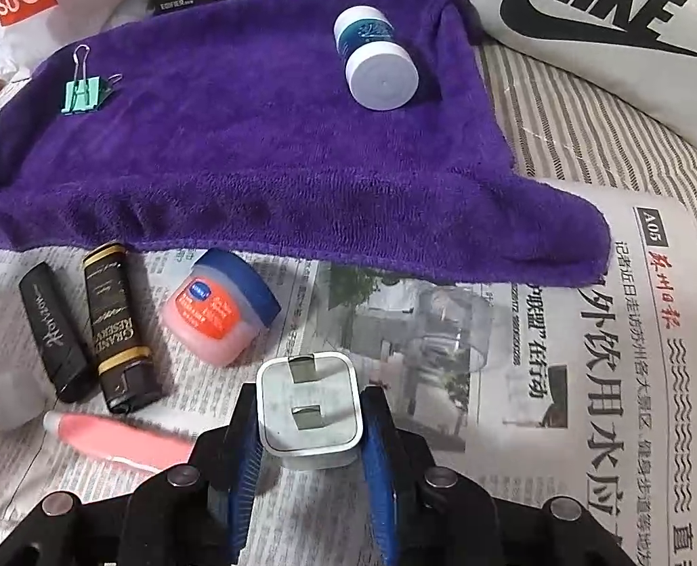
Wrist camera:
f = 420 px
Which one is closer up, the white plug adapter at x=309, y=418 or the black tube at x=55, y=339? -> the white plug adapter
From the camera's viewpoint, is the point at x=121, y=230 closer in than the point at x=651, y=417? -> no
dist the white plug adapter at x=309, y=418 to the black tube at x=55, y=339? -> 0.116m
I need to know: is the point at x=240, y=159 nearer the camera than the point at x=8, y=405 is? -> no
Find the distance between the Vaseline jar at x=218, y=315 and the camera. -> 0.133m
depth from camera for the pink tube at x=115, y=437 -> 0.119m
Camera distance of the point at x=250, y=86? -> 0.236m
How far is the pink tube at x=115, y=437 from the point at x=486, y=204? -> 0.147m
